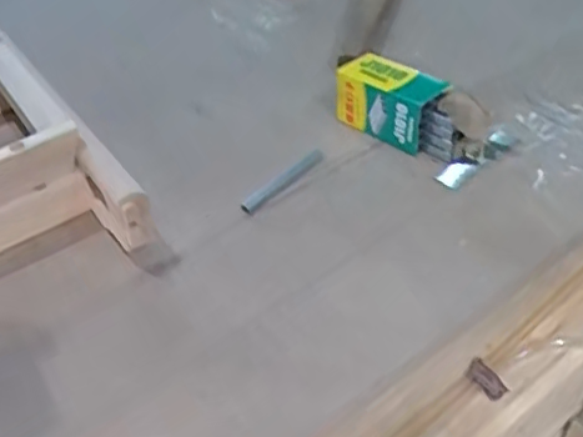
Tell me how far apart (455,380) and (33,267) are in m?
0.392

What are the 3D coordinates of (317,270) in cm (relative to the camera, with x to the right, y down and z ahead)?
(2.3, 4.6, 62.5)

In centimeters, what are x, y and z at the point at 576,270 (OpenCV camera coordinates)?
(25.7, 4.7, 64.4)

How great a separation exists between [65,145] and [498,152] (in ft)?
1.402

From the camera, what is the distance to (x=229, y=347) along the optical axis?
569mm

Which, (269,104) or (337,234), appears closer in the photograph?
(337,234)

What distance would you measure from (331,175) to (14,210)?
31.5 cm

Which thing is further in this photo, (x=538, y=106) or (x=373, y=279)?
(x=538, y=106)

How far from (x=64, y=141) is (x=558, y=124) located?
503 mm

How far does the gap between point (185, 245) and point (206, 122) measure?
405mm

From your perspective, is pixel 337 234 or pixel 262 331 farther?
pixel 337 234

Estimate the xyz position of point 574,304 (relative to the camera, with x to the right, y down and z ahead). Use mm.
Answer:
(259, 78, 651)

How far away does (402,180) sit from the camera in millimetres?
713

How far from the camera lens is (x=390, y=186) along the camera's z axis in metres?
0.711

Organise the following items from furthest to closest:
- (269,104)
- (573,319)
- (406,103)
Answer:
1. (269,104)
2. (406,103)
3. (573,319)

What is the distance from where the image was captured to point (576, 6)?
92.8 cm

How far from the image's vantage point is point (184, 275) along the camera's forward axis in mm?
644

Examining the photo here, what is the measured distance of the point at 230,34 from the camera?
3.240 feet

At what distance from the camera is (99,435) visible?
1.717 feet

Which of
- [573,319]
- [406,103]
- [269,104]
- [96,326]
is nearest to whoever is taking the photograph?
[96,326]

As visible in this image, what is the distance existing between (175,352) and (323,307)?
0.421ft

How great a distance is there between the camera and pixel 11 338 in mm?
595

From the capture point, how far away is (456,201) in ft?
2.222
